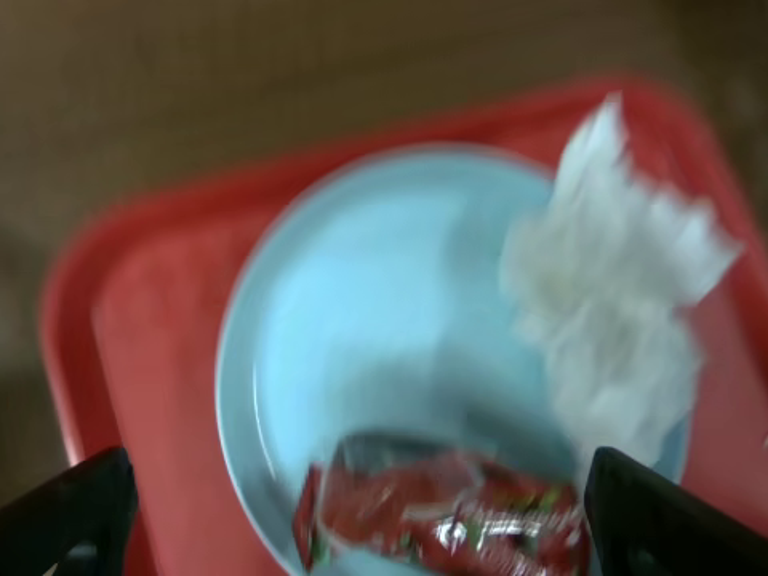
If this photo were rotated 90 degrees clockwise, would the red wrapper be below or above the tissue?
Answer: above
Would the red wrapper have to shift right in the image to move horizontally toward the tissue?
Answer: yes
